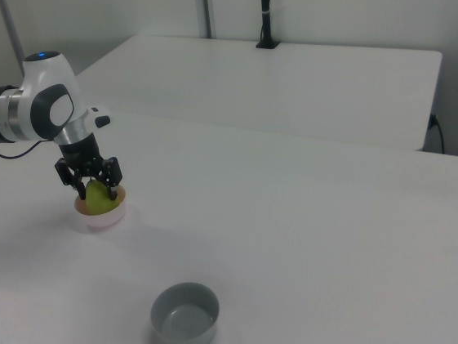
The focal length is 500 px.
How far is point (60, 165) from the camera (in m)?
1.084
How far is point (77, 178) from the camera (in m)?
1.085
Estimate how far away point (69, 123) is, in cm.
97.2
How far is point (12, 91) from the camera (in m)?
0.897
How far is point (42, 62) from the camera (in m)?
0.904
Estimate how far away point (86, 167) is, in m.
1.057
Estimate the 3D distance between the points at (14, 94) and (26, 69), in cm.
5.5
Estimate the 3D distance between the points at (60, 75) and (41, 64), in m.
0.039
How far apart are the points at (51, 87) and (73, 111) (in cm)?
8.4
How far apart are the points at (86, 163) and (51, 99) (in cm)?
21.7
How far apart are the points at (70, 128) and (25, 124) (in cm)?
12.5
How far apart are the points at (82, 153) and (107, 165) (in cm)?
5.8
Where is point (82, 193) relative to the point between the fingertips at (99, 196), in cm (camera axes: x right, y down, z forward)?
-3.8, -0.8, -0.2
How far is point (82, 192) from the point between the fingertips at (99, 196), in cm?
4.0
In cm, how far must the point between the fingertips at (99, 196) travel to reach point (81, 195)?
4.0
